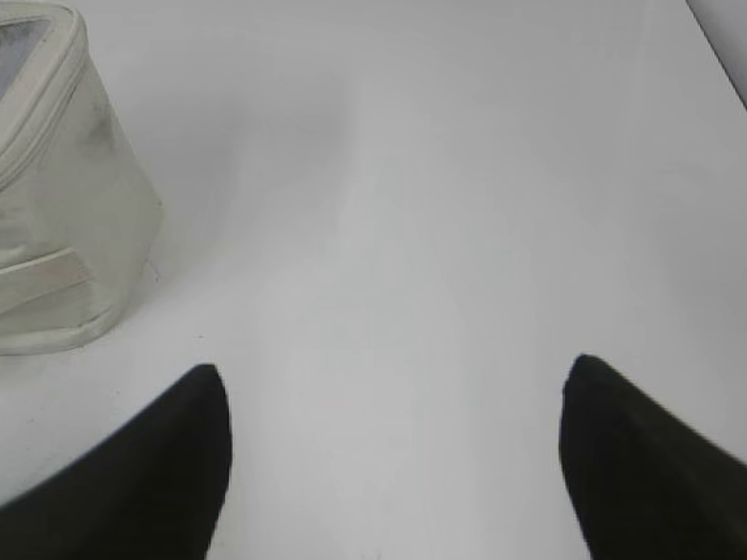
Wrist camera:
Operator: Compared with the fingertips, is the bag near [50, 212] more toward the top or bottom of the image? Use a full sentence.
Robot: The bag near [50, 212] is nearer the top of the image than the fingertips.
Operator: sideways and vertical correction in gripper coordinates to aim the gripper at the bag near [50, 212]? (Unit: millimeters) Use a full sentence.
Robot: The in-plane displacement from the gripper axis to the bag near [50, 212] amounts to 161mm left and 24mm down.
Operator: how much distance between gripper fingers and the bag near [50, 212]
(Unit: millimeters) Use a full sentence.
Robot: The bag near [50, 212] sits 254mm from the gripper's fingertips.
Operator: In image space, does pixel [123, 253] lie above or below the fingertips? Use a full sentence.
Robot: In the image, pixel [123, 253] is above the fingertips.
